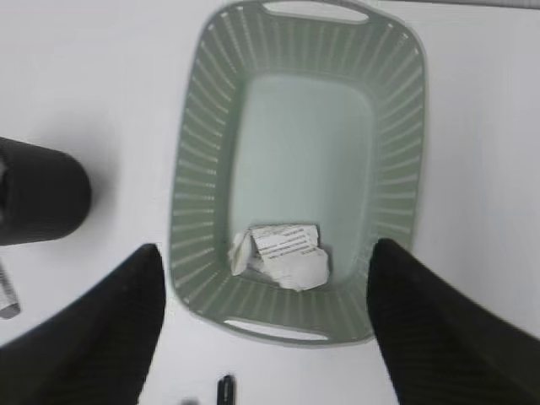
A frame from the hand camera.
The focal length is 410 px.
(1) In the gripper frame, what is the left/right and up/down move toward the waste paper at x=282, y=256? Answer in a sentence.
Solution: Aligning the claw with the waste paper at x=282, y=256 in the gripper's frame takes 1.4 centimetres to the right and 11.3 centimetres down.
